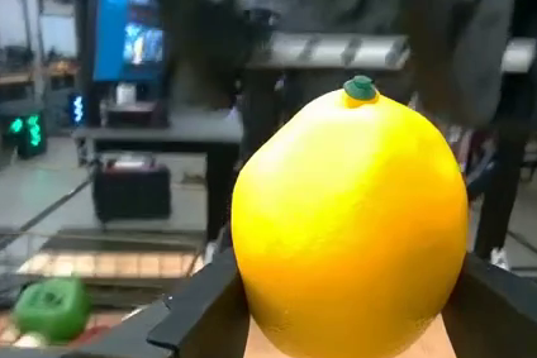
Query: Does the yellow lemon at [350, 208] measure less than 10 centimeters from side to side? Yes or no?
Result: Yes
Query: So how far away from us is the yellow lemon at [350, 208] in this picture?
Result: Approximately 7.4 centimeters
